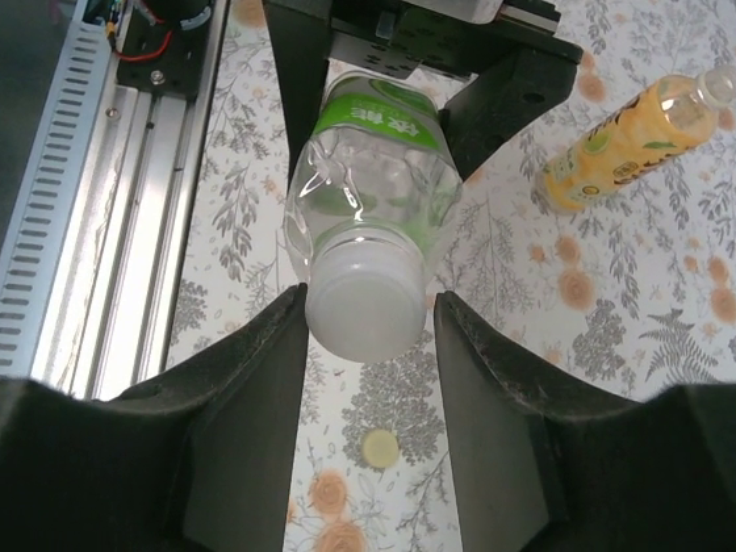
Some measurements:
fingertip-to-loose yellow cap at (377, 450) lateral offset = 0.2 cm right.
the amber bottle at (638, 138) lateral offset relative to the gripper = 21.4 cm right.
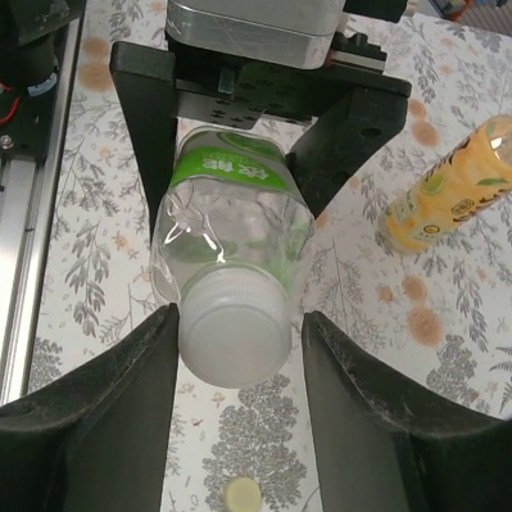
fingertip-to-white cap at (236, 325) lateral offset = 0.1 cm left.
